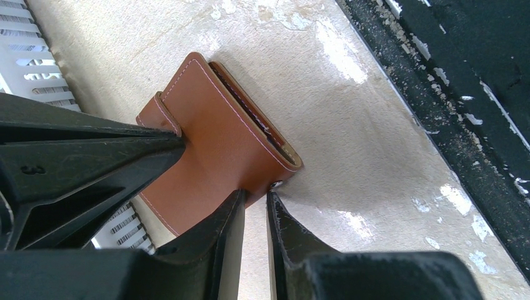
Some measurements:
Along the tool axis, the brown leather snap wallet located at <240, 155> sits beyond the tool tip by 0.012 m.
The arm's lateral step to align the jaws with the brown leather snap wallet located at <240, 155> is 0.007 m left.
